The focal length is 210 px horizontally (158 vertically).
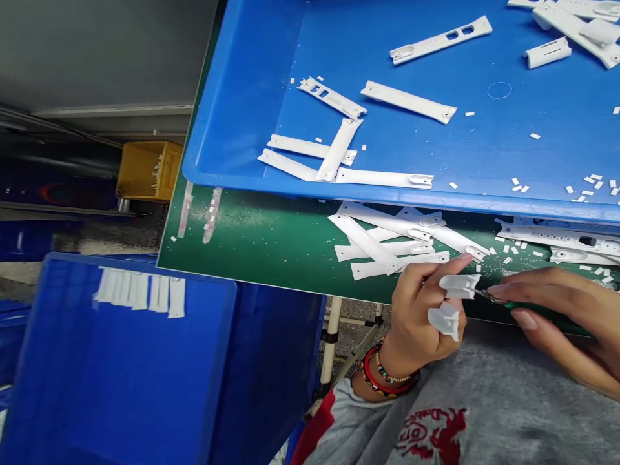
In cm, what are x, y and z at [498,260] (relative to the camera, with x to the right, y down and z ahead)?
(17.8, 3.8, 15.9)

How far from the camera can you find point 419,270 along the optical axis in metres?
0.140

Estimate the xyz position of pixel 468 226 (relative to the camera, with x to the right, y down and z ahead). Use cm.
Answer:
(15.5, -0.9, 17.6)

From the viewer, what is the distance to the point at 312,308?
1.935 feet

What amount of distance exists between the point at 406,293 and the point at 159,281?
549 mm

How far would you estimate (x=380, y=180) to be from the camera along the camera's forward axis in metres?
0.216

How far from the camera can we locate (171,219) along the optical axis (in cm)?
40.3

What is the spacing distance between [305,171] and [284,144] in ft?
0.180

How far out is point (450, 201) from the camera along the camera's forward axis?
0.126 m

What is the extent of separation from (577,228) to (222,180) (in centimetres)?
32.4

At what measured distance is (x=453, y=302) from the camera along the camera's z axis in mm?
120

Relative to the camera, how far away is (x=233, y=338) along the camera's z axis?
1.233 feet

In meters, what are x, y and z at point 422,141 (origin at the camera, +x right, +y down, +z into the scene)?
(0.115, -0.132, 0.202)

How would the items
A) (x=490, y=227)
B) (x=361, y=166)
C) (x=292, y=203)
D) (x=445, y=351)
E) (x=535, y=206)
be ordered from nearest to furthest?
(x=535, y=206) < (x=445, y=351) < (x=490, y=227) < (x=361, y=166) < (x=292, y=203)

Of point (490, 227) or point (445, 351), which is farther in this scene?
point (490, 227)

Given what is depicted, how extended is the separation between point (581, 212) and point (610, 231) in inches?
3.45

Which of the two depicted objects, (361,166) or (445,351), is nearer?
(445,351)

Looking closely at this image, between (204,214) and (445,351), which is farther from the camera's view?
(204,214)

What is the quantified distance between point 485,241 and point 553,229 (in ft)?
0.197

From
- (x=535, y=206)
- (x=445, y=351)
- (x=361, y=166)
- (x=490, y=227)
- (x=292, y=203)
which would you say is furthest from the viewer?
(x=292, y=203)

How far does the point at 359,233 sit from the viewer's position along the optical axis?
0.231 m

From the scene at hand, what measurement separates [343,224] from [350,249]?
0.038 m

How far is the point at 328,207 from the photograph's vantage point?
0.267 metres
